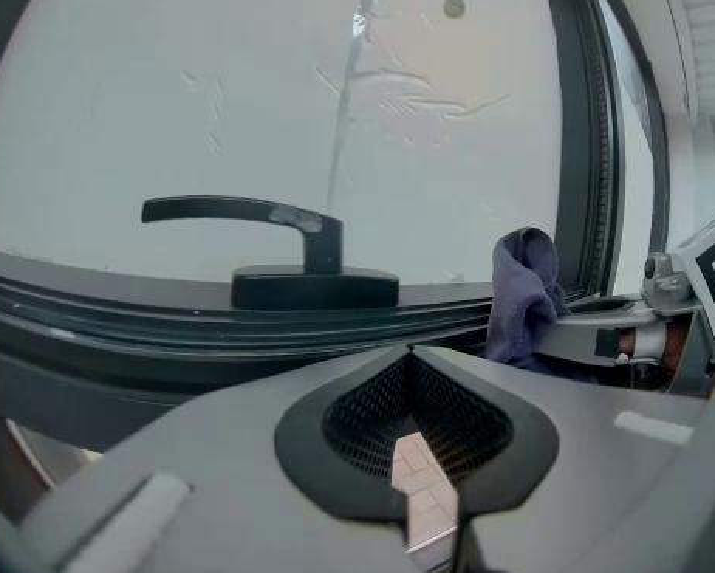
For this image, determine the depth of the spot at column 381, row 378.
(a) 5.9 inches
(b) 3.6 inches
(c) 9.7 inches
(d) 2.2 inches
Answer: b
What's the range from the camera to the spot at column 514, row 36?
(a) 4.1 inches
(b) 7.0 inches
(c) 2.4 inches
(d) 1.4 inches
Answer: b
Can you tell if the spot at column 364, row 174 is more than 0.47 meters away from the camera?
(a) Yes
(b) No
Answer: b
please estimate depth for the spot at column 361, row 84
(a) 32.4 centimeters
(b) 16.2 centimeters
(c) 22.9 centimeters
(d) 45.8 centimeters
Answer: b
